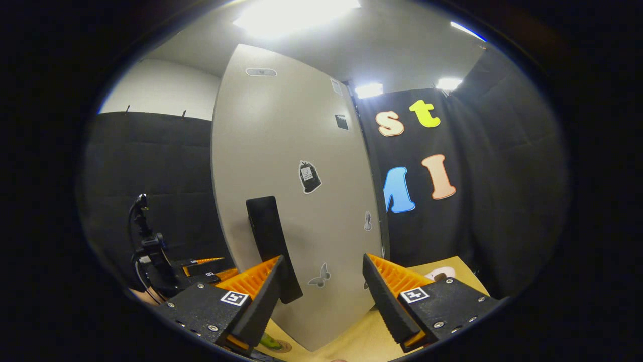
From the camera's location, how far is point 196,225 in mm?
811

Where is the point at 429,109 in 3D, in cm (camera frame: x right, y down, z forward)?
(84.1, -66.9, 92.2)

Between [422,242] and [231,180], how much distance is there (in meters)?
1.004

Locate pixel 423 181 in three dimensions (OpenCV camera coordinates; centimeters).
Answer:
(61.6, -2.5, 84.7)

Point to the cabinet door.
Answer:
(296, 201)

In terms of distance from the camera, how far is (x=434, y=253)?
0.722 meters

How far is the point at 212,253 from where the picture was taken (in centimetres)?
80.9

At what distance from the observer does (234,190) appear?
146 millimetres

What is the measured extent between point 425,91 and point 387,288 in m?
1.571

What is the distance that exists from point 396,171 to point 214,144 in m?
0.978

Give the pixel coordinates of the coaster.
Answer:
(281, 346)

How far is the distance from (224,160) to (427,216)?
0.999 m

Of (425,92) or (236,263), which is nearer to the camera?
(236,263)

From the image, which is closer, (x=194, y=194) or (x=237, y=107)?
(x=237, y=107)

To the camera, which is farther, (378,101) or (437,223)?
(378,101)

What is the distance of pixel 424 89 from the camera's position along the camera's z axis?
0.961 meters

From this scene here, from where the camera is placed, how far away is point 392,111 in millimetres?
1044

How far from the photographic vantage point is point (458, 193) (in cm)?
73.6

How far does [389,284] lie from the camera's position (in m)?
0.084
